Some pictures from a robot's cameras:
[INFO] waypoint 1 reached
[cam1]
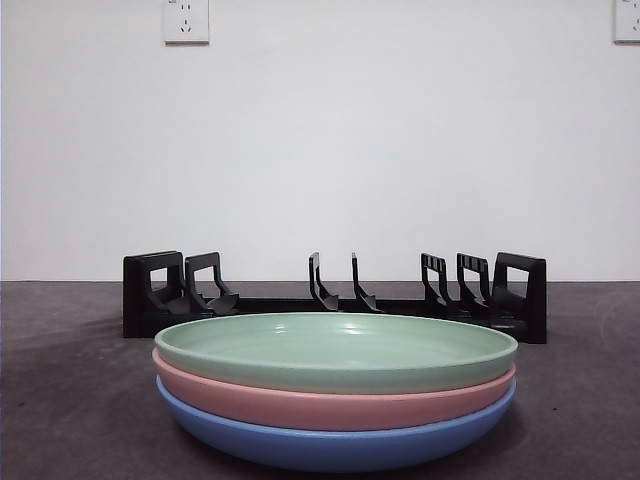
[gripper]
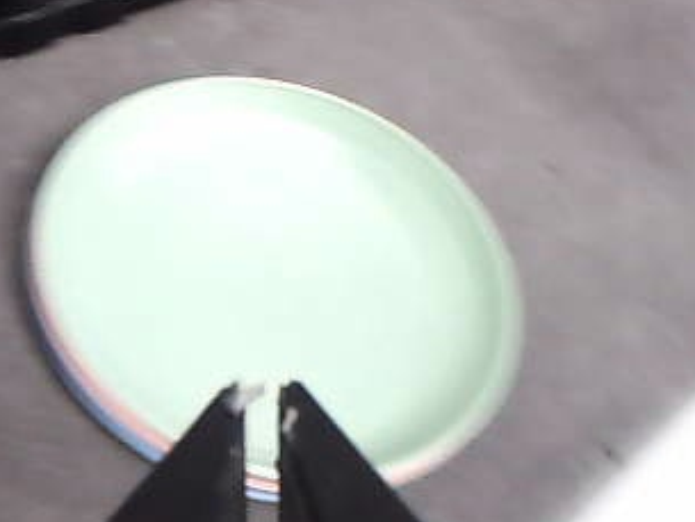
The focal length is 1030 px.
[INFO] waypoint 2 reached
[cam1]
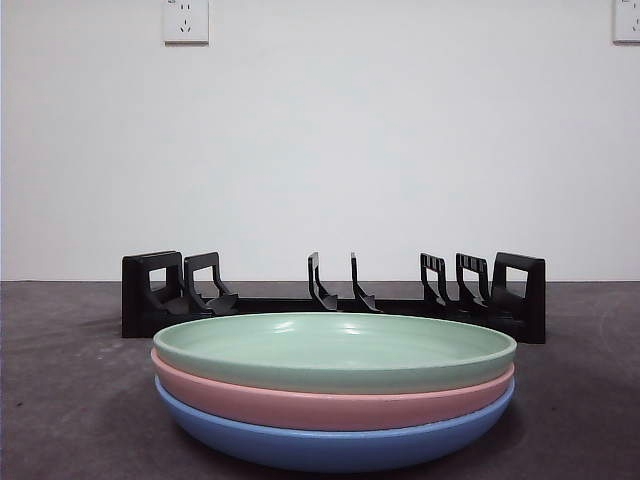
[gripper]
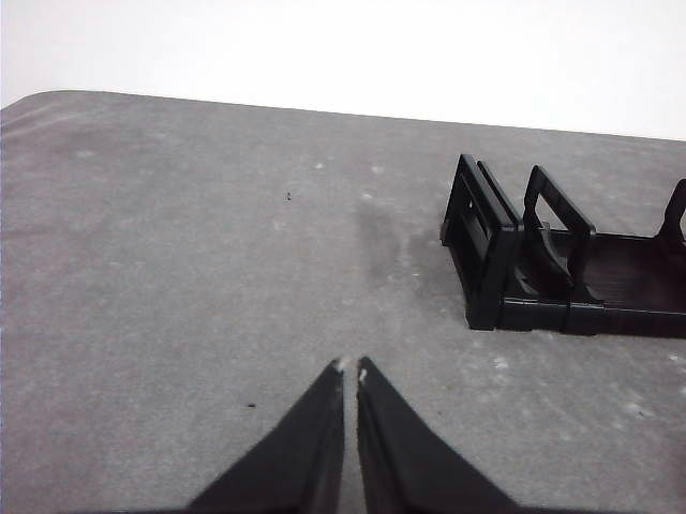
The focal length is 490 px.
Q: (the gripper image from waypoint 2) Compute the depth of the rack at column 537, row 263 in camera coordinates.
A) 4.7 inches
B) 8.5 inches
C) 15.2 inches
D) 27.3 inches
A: C) 15.2 inches
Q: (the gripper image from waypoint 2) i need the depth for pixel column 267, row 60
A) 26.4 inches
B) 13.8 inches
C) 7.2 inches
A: A) 26.4 inches
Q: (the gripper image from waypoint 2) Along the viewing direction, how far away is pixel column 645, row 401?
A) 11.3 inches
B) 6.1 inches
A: A) 11.3 inches
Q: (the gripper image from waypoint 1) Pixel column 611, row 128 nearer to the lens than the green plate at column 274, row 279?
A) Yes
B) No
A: B) No
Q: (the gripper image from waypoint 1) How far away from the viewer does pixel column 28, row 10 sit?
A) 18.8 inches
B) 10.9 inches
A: A) 18.8 inches
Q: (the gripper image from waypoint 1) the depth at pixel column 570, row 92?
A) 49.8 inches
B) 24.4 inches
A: B) 24.4 inches
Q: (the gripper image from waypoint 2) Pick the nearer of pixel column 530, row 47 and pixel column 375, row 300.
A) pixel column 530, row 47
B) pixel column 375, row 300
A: B) pixel column 375, row 300
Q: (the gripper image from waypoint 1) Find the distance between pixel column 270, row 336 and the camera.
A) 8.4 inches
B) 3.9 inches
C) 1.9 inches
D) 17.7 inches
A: D) 17.7 inches
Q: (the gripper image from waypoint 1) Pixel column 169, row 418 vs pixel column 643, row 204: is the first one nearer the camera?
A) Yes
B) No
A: A) Yes
